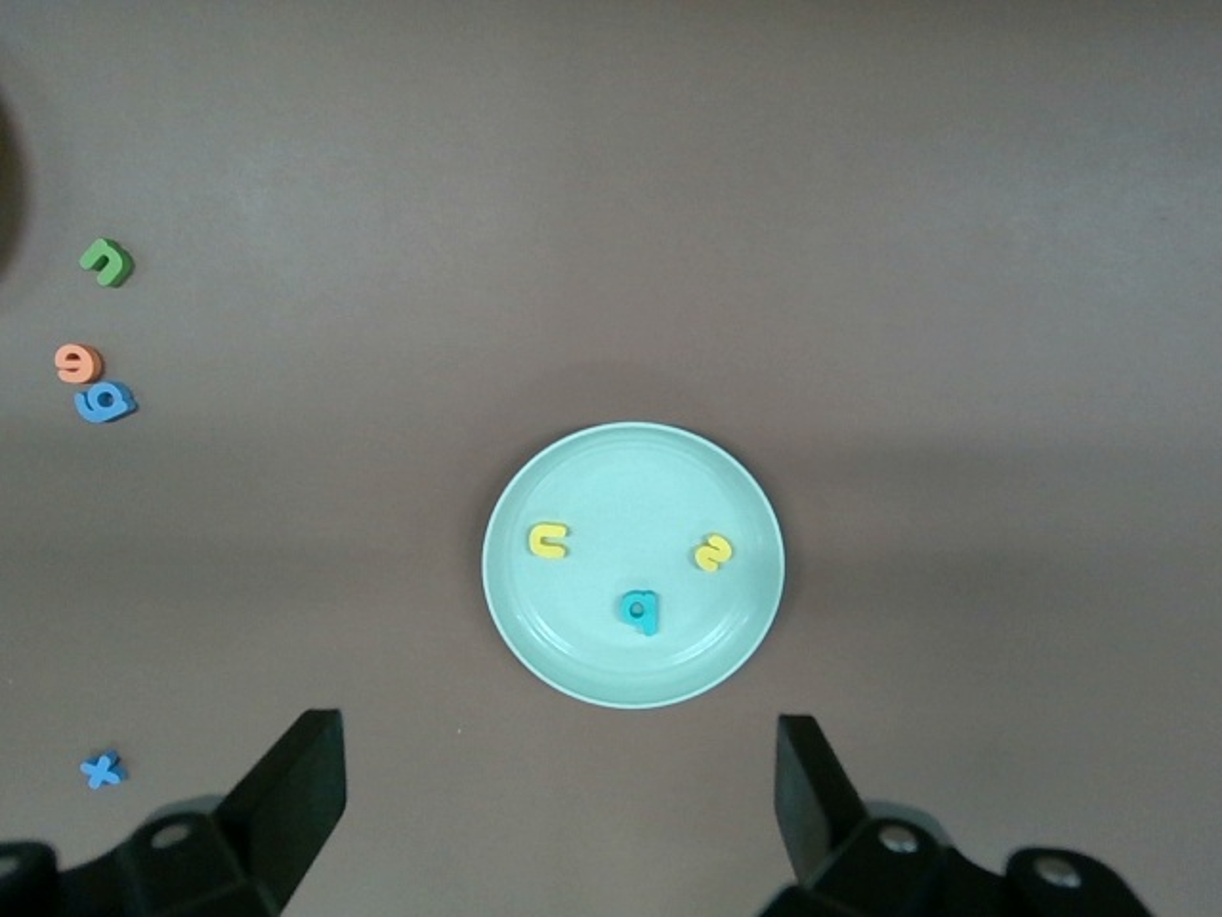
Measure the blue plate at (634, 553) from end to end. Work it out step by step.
Real size ≈ 19.8 cm
Edge pixels: (484, 565), (783, 565)
Size in the image = 783 - 484 = 299 px
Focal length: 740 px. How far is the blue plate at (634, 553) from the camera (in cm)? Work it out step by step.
Distance from the camera = focal length × real size / size in the image = 740 × 19.8 / 299 = 49.0 cm
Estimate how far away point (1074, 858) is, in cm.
9.7
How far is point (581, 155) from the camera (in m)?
0.459
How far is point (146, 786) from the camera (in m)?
0.557
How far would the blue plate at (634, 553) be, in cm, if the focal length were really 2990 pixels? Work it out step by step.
Distance from the camera = focal length × real size / size in the image = 2990 × 19.8 / 299 = 198.0 cm
